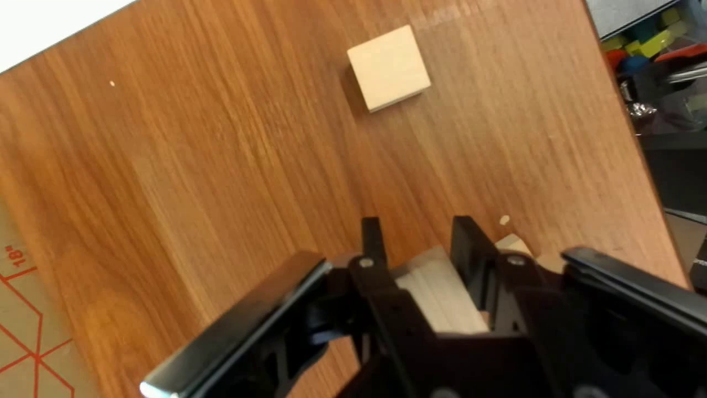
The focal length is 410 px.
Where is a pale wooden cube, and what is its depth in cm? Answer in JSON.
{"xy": [386, 58], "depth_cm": 18.9}
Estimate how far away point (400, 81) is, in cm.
19.0
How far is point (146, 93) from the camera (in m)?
0.24
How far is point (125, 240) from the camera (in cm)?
24.8
